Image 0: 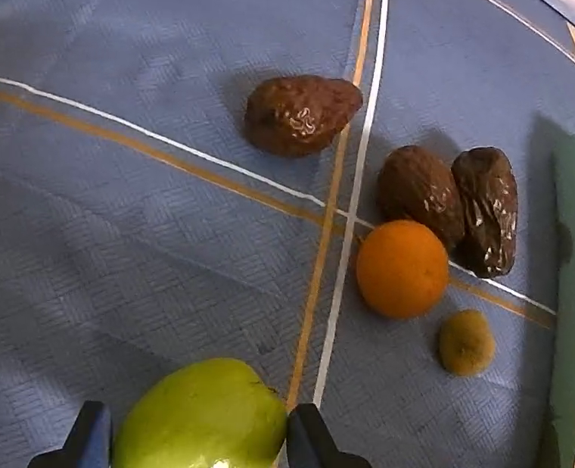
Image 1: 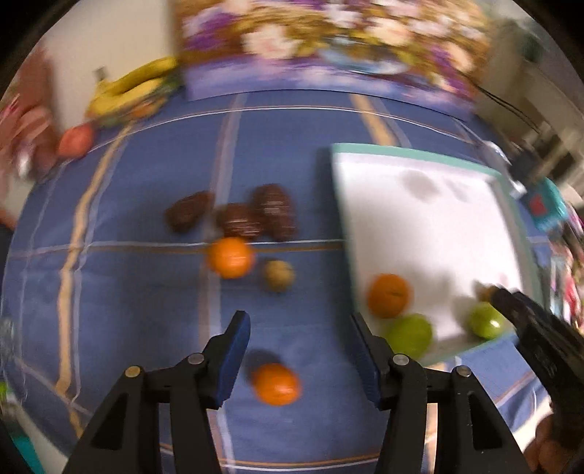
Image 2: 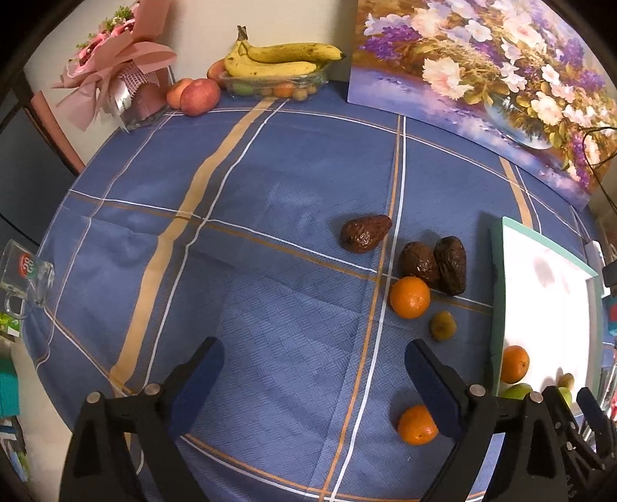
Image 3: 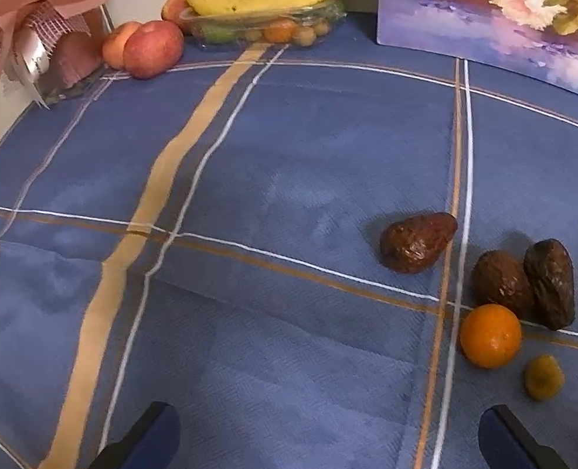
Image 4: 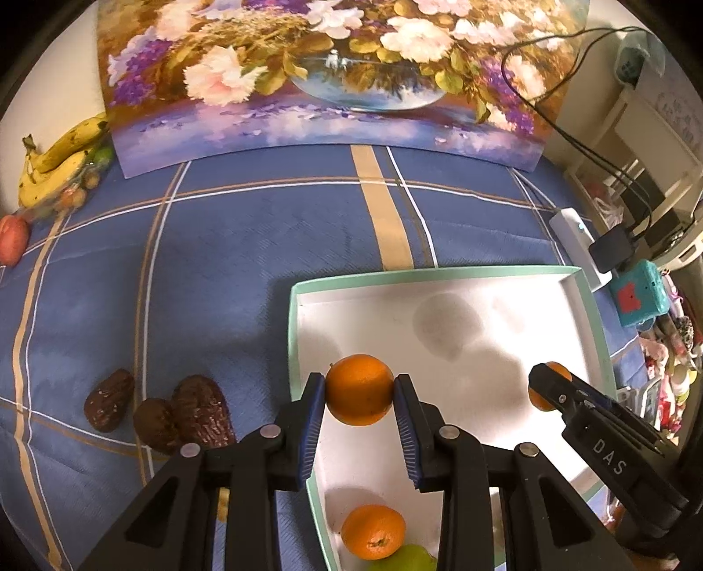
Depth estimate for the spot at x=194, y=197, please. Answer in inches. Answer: 8.4
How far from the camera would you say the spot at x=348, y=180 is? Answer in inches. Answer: 9.5
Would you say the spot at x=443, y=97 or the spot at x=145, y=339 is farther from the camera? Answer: spot at x=443, y=97
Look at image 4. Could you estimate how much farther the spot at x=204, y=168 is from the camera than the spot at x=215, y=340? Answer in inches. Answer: 2.4
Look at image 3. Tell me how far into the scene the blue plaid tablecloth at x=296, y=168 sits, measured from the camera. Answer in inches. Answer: 10.5
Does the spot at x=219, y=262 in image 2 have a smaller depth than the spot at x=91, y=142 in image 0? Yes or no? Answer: No.
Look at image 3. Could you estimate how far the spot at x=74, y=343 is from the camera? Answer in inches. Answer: 8.7
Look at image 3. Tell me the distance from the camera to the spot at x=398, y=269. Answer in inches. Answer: 7.9
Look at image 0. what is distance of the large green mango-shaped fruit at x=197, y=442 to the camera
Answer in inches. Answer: 4.0
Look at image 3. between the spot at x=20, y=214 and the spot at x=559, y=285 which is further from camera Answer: spot at x=20, y=214
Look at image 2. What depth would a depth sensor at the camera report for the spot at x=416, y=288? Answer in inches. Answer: 7.1
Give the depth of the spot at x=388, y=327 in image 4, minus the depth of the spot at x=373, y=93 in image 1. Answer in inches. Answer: -4.9
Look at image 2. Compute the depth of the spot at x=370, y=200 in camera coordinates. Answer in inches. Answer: 9.6
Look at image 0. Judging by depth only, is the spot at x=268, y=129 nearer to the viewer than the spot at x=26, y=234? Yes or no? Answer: No.
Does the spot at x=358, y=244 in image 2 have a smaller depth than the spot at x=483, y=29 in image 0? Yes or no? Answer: Yes.
